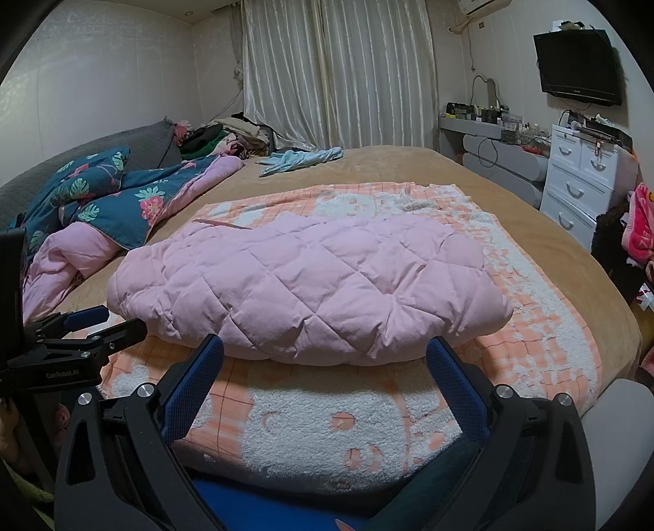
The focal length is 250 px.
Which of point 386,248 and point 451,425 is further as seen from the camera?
point 386,248

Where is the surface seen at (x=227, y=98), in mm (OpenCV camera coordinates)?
(-1197, -2084, 2393)

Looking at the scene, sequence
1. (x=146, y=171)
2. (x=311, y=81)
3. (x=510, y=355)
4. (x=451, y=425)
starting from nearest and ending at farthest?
(x=451, y=425), (x=510, y=355), (x=146, y=171), (x=311, y=81)

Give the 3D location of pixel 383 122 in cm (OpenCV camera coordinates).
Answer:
(67.2, -166.8, 247.4)

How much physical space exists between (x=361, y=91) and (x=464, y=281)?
112.92 inches

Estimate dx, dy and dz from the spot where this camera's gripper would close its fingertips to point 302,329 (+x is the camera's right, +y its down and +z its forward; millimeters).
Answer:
(-24, 25, 120)

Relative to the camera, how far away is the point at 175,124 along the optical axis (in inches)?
70.68

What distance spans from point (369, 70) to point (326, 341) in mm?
2988

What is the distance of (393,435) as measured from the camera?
0.711 feet

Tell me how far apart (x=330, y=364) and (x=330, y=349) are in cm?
2.6

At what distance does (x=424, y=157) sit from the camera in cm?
129.4

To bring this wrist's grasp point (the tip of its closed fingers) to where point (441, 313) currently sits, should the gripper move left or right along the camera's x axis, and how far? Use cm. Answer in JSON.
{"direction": "right", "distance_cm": 11.0}

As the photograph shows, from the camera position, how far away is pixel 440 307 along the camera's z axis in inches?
8.78

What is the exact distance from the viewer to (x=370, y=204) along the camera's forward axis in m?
0.714

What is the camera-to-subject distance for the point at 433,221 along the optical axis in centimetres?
37.3

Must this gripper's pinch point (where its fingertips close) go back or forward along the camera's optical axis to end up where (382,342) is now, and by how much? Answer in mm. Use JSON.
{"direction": "forward", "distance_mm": 100}

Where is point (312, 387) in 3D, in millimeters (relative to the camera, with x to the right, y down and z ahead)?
(-15, 138, 269)

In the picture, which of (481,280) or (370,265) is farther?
(370,265)

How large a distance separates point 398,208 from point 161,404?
0.700 m

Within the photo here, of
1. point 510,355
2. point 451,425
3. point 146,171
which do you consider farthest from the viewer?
point 146,171

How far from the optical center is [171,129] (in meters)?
1.767

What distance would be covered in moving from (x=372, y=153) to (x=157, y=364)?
157.1 centimetres

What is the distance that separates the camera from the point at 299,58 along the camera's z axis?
81.04 inches

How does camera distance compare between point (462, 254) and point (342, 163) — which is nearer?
point (462, 254)

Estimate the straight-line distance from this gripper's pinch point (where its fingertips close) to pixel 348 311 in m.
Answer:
0.118

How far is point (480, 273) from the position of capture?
0.228 metres

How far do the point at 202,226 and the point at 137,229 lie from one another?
0.488 metres
